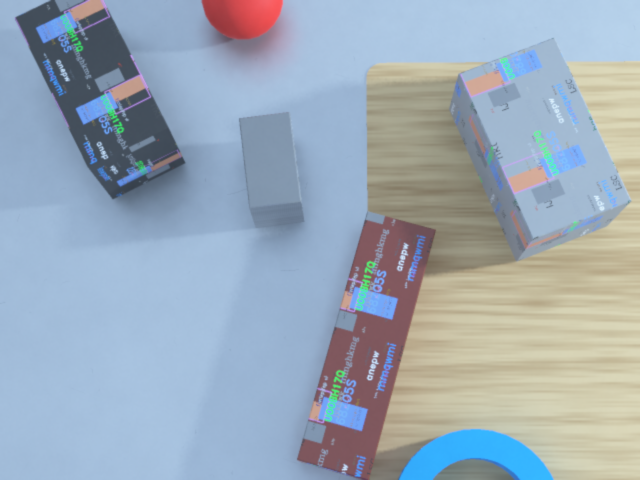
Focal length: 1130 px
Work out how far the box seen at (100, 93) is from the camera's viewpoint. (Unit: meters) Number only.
0.769
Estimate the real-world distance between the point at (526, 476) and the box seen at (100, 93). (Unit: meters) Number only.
0.390
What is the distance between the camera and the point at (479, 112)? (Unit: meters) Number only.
0.771
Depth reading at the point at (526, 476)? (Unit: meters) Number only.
0.765
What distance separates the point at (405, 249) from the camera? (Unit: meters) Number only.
0.788
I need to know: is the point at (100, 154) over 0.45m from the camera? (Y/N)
Y
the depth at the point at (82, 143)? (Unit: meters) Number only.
0.762
